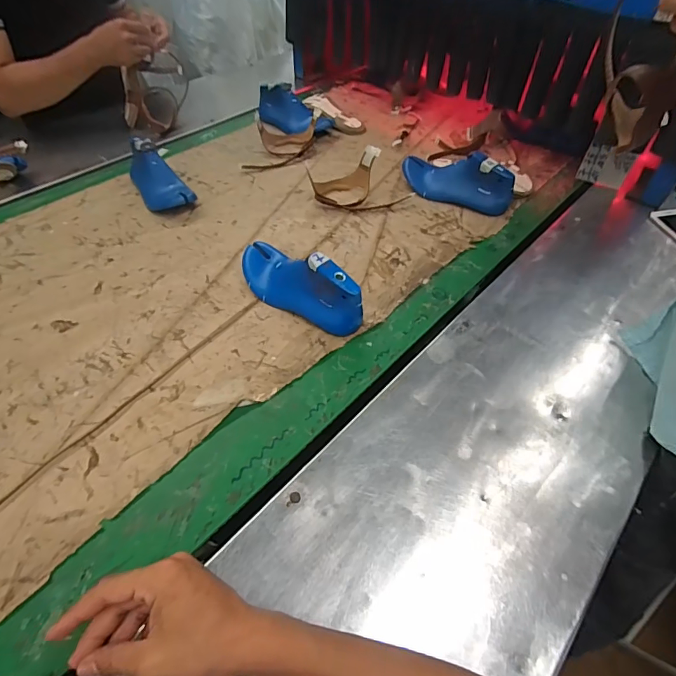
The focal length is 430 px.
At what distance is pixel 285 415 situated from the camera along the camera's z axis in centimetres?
53.2

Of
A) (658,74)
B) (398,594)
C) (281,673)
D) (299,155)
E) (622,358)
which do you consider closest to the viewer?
(281,673)

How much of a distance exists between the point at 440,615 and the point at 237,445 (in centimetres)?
27.1

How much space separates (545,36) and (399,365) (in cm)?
74.2

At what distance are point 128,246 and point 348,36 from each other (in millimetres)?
825

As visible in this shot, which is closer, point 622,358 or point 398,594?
point 398,594

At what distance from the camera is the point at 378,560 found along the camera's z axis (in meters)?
0.428

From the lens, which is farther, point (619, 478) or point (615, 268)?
point (615, 268)

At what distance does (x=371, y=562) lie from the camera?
42.6 centimetres

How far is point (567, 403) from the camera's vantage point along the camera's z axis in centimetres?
55.6

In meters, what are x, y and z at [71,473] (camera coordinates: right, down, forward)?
(-0.296, 0.150, 0.475)

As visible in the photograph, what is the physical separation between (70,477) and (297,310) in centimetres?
34.3

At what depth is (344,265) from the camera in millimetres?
726

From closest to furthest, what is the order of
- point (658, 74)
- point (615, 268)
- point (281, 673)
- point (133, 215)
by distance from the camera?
point (281, 673)
point (658, 74)
point (615, 268)
point (133, 215)

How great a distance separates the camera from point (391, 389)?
1.835 feet

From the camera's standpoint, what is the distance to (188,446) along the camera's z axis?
1.636ft

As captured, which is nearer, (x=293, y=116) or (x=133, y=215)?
(x=133, y=215)

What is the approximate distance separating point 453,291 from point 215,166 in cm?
60.2

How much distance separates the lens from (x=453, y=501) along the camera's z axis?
0.473 metres

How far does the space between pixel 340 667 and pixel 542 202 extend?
862 mm

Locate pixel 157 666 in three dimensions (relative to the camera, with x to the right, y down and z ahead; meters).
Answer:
(-0.132, 0.240, 0.313)

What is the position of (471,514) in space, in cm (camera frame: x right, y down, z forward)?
(14.5, 19.2, 46.4)

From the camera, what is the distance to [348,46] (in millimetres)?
1141
